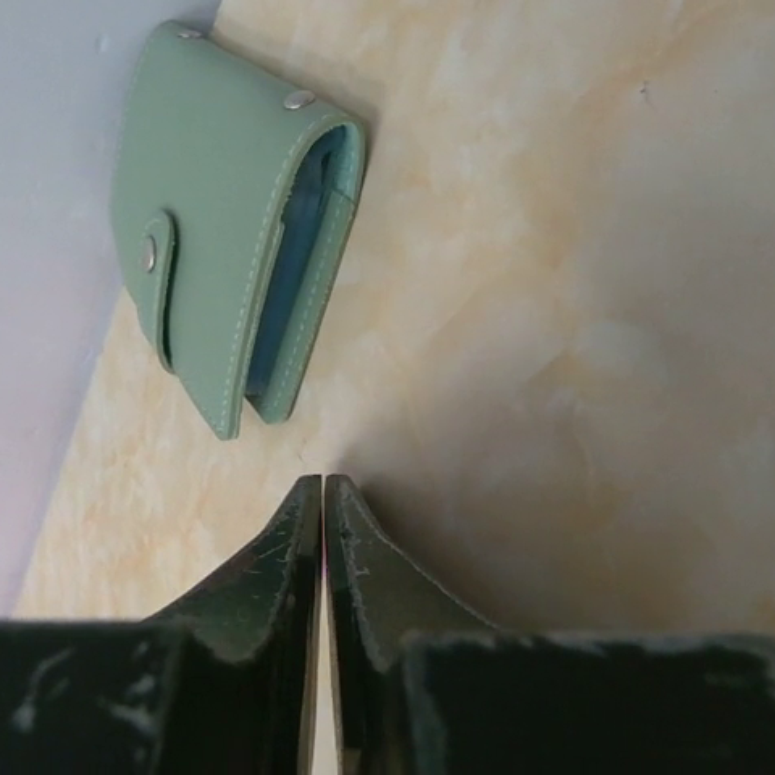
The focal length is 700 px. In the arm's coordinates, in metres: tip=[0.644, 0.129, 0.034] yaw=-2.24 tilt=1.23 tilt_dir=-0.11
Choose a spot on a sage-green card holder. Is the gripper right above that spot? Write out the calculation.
Sage-green card holder: at (241, 152)
Going straight down, the gripper lands at: (348, 487)
Offset right in the picture ≈ -0.013 m
Offset up in the picture ≈ 0.073 m
Picture right, in the arm's axes = (cos(yaw), sin(yaw)) = (cos(-2.24), sin(-2.24)) = (-0.620, -0.784)
Picture up, in the arm's axes = (-sin(yaw), cos(yaw)) = (0.784, -0.620)
Move = offset right * picture right + offset up * picture up = -0.013 * (-0.620, -0.784) + 0.073 * (0.784, -0.620) = (0.065, -0.035) m
Target = tip + move = (0.644, 0.129) + (0.065, -0.035) = (0.709, 0.094) m
Distance to move = sqrt(0.065^2 + (-0.035)^2) = 0.074 m
Lined up (within 0.02 m)? 0.074 >= 0.02, so no
